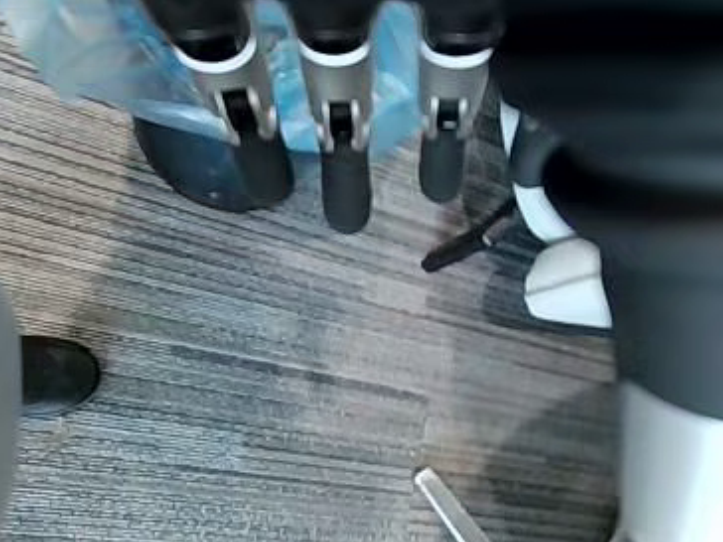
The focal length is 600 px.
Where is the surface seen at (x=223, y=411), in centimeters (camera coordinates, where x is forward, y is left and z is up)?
(56.5, 12.7, -13.4)

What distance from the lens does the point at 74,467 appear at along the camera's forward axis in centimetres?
51.9

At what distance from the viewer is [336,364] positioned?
0.610 metres

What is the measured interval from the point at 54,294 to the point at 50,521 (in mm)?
190

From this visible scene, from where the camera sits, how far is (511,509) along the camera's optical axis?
0.649 metres

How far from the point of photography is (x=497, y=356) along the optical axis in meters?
0.677

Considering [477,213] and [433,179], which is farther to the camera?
[477,213]

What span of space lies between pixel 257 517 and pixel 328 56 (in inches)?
20.70

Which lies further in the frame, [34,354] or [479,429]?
[479,429]

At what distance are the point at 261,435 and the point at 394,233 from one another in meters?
0.254

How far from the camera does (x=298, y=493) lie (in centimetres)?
57.7

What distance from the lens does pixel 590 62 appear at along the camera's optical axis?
0.157 ft

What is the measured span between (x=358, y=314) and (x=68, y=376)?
0.881ft

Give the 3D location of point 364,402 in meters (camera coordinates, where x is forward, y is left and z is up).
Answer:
(0.614, -0.005, -0.137)

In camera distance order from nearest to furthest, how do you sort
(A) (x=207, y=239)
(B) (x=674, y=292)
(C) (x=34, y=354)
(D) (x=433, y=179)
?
(B) (x=674, y=292) < (D) (x=433, y=179) < (C) (x=34, y=354) < (A) (x=207, y=239)

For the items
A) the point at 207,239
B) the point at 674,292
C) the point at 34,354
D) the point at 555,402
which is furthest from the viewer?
the point at 555,402

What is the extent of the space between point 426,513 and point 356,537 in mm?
81

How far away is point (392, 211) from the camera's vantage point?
659 millimetres

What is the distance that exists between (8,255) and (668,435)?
1.858 ft

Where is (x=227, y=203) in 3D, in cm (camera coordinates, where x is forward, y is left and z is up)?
(57.0, 12.0, 6.0)

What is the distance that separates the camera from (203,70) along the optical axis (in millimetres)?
115

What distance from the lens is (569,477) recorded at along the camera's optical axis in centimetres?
67.9

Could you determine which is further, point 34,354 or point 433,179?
point 34,354
